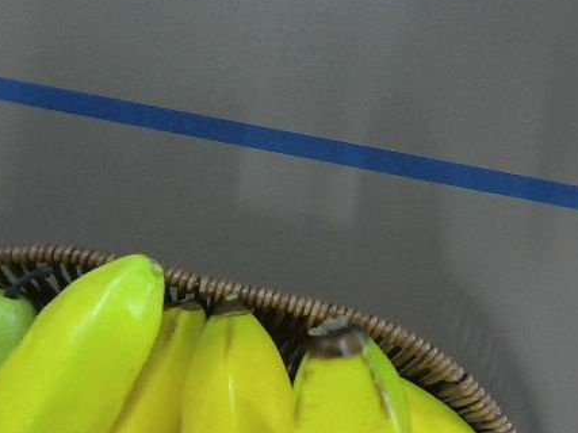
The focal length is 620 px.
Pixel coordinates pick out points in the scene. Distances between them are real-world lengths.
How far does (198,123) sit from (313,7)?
7.2 cm

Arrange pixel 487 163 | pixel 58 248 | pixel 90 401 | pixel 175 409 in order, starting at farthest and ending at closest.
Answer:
pixel 487 163
pixel 58 248
pixel 175 409
pixel 90 401

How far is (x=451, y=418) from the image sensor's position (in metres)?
0.230

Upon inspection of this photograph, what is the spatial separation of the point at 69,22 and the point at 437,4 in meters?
0.162

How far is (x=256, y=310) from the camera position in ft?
0.790

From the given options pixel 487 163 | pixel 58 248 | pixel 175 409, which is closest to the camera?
pixel 175 409

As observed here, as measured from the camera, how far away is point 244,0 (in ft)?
0.904

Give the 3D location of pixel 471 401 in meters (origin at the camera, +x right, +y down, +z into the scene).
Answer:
(0.069, 0.070, 0.233)

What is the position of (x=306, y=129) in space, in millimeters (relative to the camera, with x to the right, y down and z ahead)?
(8, -39, 276)

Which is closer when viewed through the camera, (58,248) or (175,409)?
(175,409)

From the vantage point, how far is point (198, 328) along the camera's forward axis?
23.1cm

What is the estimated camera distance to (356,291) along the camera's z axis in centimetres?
27.7

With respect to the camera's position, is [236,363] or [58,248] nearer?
[236,363]

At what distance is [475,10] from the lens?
0.884ft

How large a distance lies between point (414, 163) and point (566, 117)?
0.227ft

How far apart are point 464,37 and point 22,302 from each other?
0.212 metres

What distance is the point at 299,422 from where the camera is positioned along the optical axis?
17.0 centimetres

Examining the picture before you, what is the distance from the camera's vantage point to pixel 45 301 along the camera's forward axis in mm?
251

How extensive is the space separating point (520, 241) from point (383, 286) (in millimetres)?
64

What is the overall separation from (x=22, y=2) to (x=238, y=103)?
106 mm

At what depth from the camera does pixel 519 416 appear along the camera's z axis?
0.275 m

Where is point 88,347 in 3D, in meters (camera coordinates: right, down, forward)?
(-0.060, 0.039, 0.190)

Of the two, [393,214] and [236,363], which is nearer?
[236,363]
